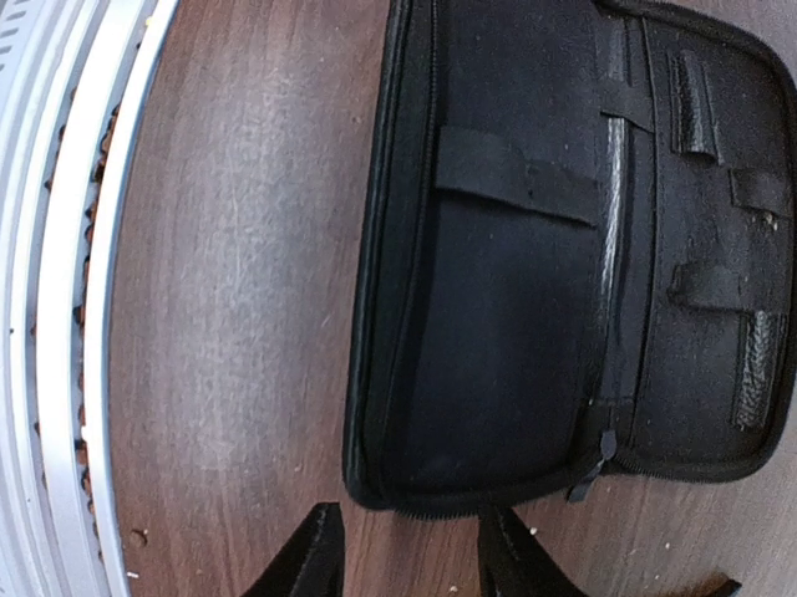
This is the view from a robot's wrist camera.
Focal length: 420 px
Does the part of the black case at (574, 317) fall inside the left half of the frame? -> No
After exchanging the two side halves of this picture, would the right half contain the part of the black case at (574, 317)? -> No
